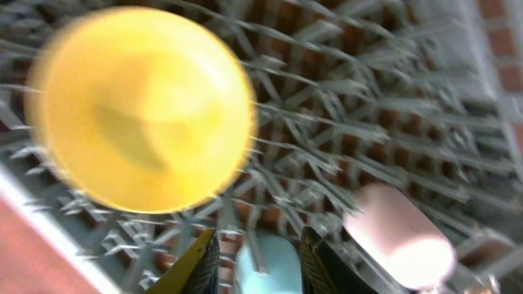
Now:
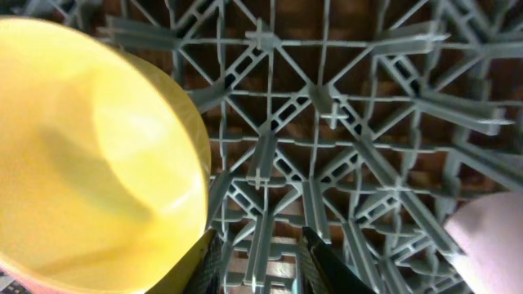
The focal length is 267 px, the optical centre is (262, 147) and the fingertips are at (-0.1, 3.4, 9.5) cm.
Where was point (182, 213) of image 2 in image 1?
[194, 170]
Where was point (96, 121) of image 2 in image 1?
[146, 88]
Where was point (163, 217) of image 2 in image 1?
[175, 170]
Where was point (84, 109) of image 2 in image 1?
[141, 80]
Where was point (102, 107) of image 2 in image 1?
[157, 82]
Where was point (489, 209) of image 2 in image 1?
[376, 193]
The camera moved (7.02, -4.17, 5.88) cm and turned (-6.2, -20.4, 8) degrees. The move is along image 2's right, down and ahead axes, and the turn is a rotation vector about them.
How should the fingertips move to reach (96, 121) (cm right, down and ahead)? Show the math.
Same point in image 1: (146, 88)
Lens distortion: small
With the camera's turn undone = (146, 88) rotated by (6.2, 20.4, -8) degrees = (237, 73)
Disparity in x = 237 - 96 = 141 px
Pixels from centre = 237 - 262 = -25 px
Depth = (focal length × move right - pixels from centre × move ahead) / disparity = (267 × 7.02 - (-25) × 5.88) / 141 = (1874.34 - (-147)) / 141 = 2021.34 / 141 = 14.3 cm
Right of the camera = (x - centre x) × depth / focal length = (96 - 262) × 14.3 / 267 = -8.9 cm
Down from the camera = (y - centre y) × depth / focal length = (121 - 147) × 14.3 / 267 = -1.4 cm
From the fingertips = (right, down, depth) - fingertips = (-8.9, -1.4, 14.3) - (-0.1, 3.4, 9.5) = (-8.8, -4.8, 4.8) cm
Between the fingers? no
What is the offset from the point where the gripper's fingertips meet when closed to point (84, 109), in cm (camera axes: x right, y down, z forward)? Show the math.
Same point in image 1: (141, 80)
Lens distortion: small
With the camera's turn undone = (141, 80) rotated by (6.2, 20.4, -8) degrees = (232, 66)
Disparity in x = 232 - 84 = 148 px
Pixels from centre = 232 - 262 = -30 px
Depth = (focal length × move right - pixels from centre × move ahead) / disparity = (267 × 7.02 - (-30) × 5.88) / 148 = (1874.34 - (-176.4)) / 148 = 2050.74 / 148 = 13.9 cm
Right of the camera = (x - centre x) × depth / focal length = (84 - 262) × 13.9 / 267 = -9.3 cm
Down from the camera = (y - centre y) × depth / focal length = (109 - 147) × 13.9 / 267 = -2.0 cm
From the fingertips = (right, down, depth) - fingertips = (-9.3, -2.0, 13.9) - (-0.1, 3.4, 9.5) = (-9.2, -5.4, 4.4) cm
Between the fingers? no
